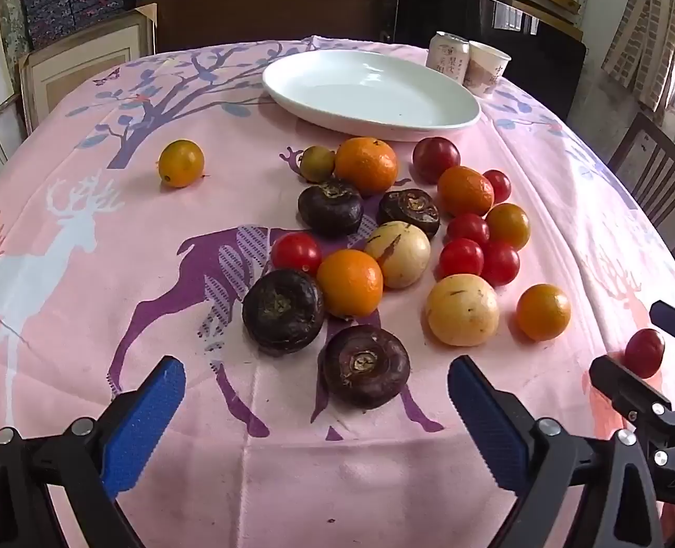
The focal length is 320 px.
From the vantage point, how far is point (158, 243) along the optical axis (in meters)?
0.193

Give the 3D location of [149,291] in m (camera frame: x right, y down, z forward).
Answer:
(-0.114, 0.011, 0.172)

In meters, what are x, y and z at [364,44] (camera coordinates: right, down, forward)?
(0.062, -0.458, 0.523)

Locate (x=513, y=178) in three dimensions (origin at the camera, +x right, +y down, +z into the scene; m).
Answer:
(0.184, -0.098, 0.287)

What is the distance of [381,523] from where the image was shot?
11.3cm

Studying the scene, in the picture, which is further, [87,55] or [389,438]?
[87,55]

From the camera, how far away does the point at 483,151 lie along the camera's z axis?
1.021ft

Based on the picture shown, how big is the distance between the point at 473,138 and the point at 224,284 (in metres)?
0.315

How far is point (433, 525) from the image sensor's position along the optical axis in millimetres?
112

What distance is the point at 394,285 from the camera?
18.4 centimetres

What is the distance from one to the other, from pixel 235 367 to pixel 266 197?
128 millimetres

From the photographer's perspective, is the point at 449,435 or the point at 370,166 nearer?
the point at 449,435

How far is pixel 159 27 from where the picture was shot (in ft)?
2.476

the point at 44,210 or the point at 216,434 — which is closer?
the point at 216,434

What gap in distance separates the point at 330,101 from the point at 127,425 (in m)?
0.357

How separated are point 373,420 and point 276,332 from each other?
64 mm

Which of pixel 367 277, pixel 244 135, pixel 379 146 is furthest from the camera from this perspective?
pixel 244 135

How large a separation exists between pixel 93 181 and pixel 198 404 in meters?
0.232

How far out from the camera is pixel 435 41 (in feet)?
1.220

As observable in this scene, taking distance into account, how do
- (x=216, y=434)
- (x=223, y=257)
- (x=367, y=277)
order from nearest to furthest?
(x=216, y=434) < (x=367, y=277) < (x=223, y=257)

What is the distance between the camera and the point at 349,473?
0.127 m

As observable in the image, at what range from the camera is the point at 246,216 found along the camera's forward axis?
8.47 inches

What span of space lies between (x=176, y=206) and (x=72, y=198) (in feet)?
0.383
